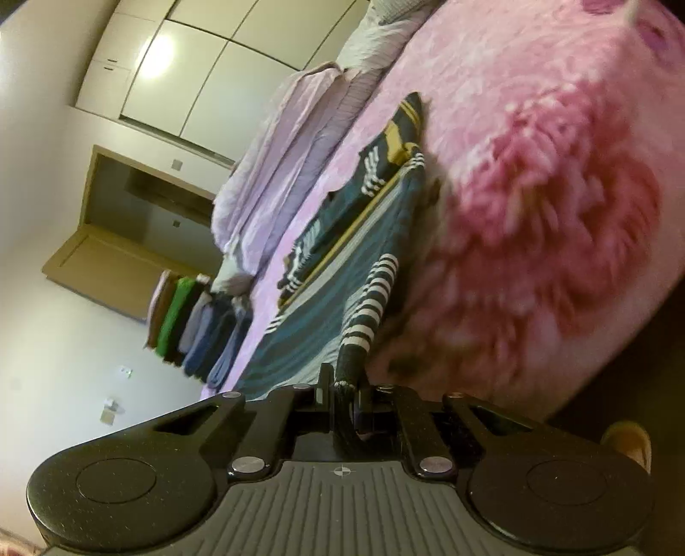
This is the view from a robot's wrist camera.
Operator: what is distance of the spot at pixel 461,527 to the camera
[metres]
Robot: 0.040 m
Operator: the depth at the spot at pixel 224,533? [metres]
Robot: 0.038 m
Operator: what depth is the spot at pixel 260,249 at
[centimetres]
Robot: 109.8 cm
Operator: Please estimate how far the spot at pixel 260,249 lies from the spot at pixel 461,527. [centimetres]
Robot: 112.6 cm
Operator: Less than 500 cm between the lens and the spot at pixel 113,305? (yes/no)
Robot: Yes
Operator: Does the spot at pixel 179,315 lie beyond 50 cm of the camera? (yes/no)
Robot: Yes
